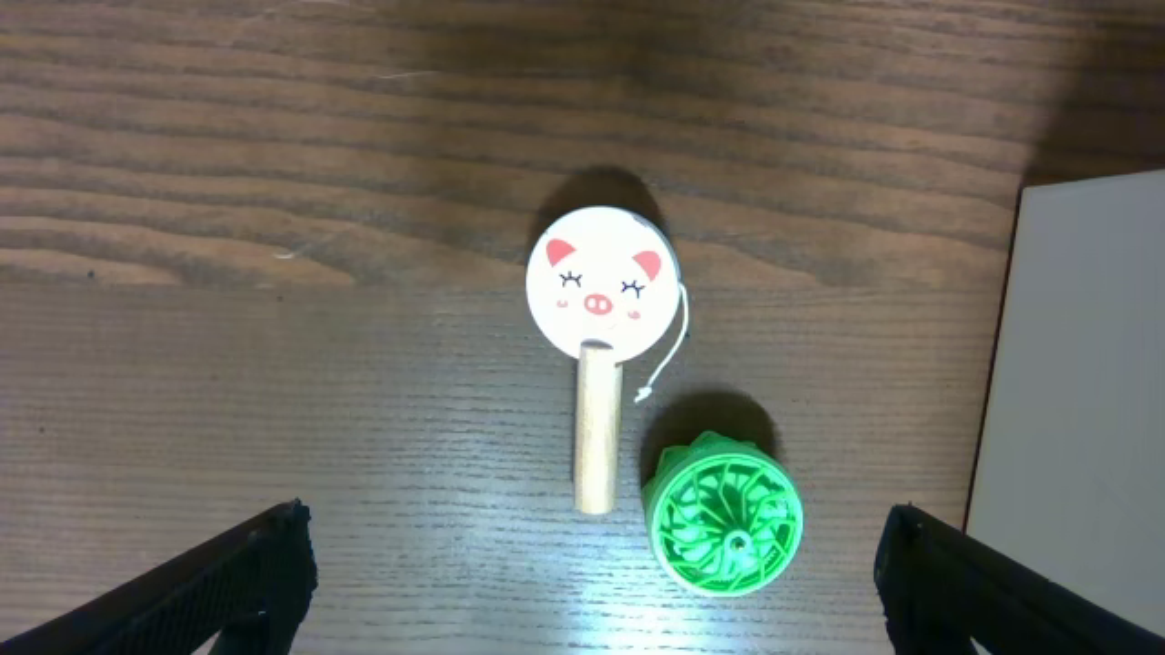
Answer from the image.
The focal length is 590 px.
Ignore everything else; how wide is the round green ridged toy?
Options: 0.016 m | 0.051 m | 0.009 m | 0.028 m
0.051 m

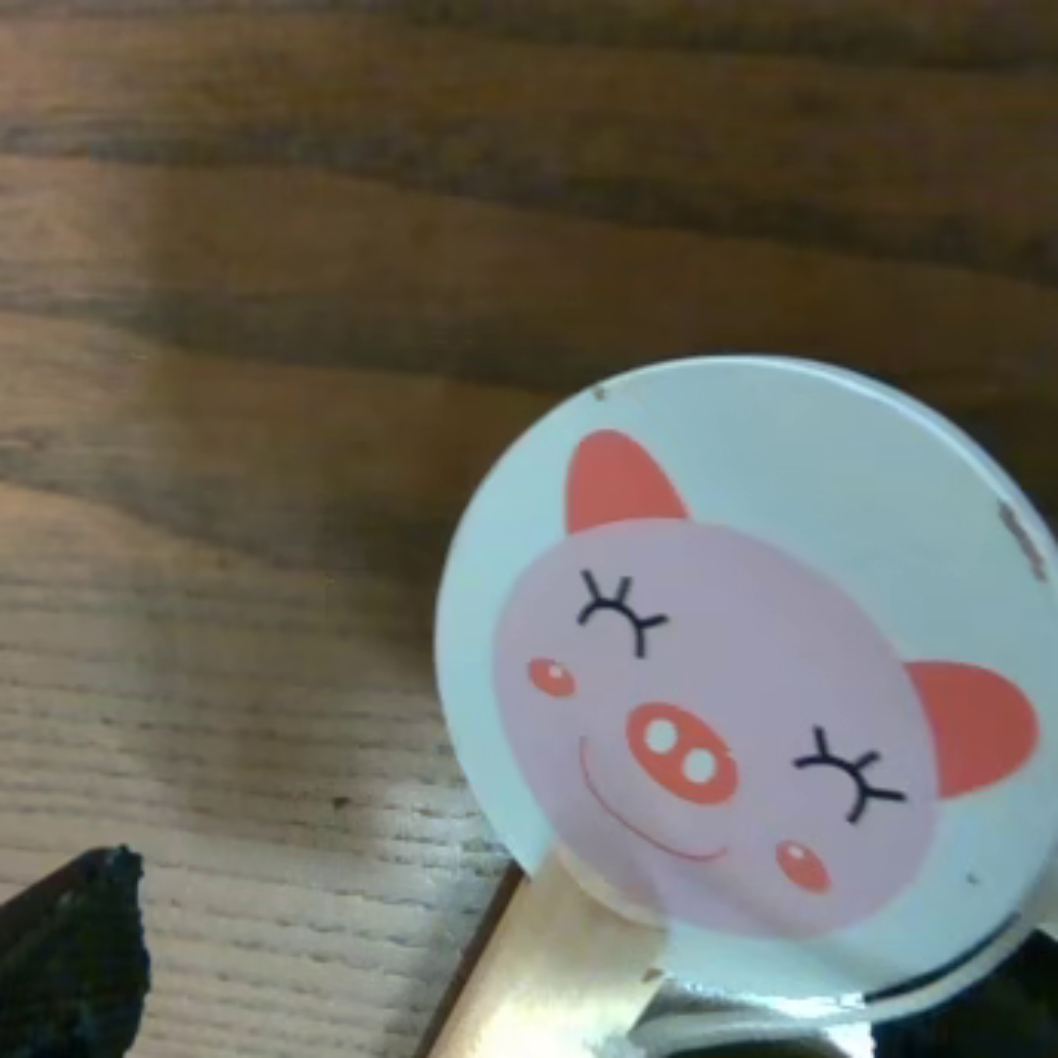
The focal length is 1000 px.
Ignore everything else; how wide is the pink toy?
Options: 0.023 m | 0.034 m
0.034 m

